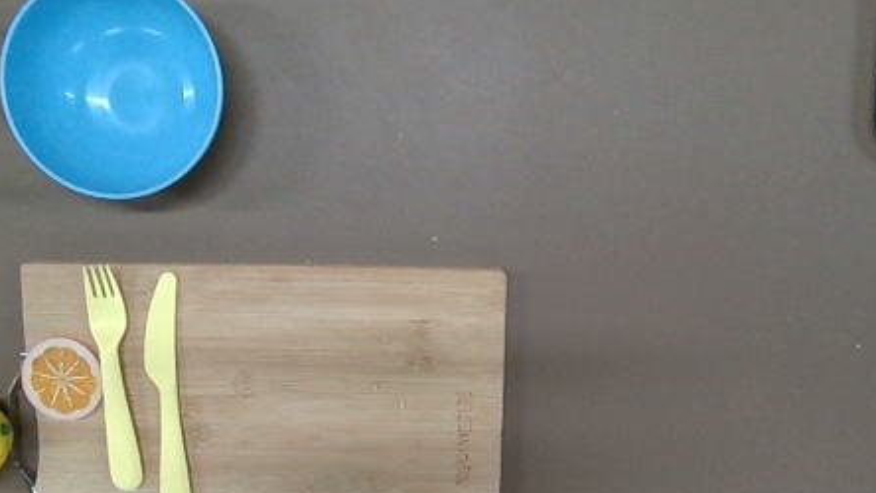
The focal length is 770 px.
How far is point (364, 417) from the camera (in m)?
0.538
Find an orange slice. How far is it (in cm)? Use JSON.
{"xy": [60, 367], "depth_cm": 52.9}
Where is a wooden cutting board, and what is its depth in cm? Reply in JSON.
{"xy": [344, 387], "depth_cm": 53.4}
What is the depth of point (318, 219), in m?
0.527
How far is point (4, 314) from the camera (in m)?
0.540
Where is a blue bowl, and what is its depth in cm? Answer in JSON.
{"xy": [113, 85], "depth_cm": 50.3}
